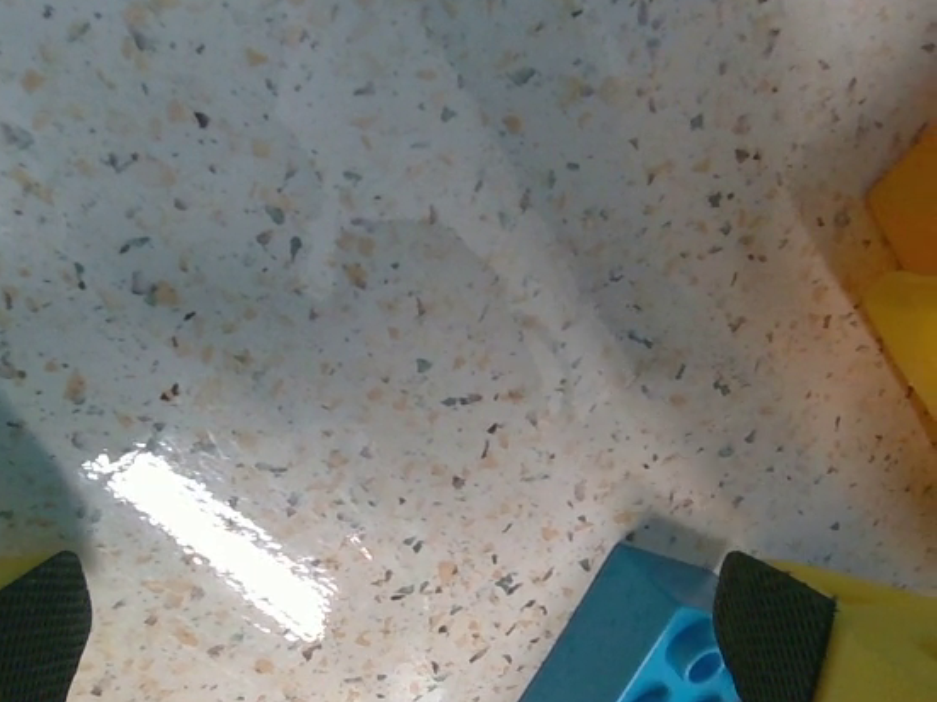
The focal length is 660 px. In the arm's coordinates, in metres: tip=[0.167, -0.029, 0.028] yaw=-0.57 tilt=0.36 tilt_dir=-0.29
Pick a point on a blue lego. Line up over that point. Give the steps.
Blue lego: pixel (623, 672)
Spot straight below the gripper: (360, 508)
Error right in the picture ≈ 0.046 m
Error up in the picture ≈ -0.036 m
Picture right, in the arm's axes = (cos(yaw), sin(yaw)) = (cos(-0.57), sin(-0.57)) = (0.842, -0.540)
Picture up, in the arm's axes = (-sin(yaw), cos(yaw)) = (0.540, 0.842)
Move = error right × picture right + error up × picture up = 0.046 × (0.842, -0.540) + (-0.036) × (0.540, 0.842) = (0.019, -0.055) m
Goal = tip + move = (0.167, -0.029) + (0.019, -0.055) = (0.186, -0.084) m
Distance to move = √(0.019² + (-0.055)²) = 0.058 m
Lined up before moving (within 0.02 m)? 0.058 ≥ 0.02, so no
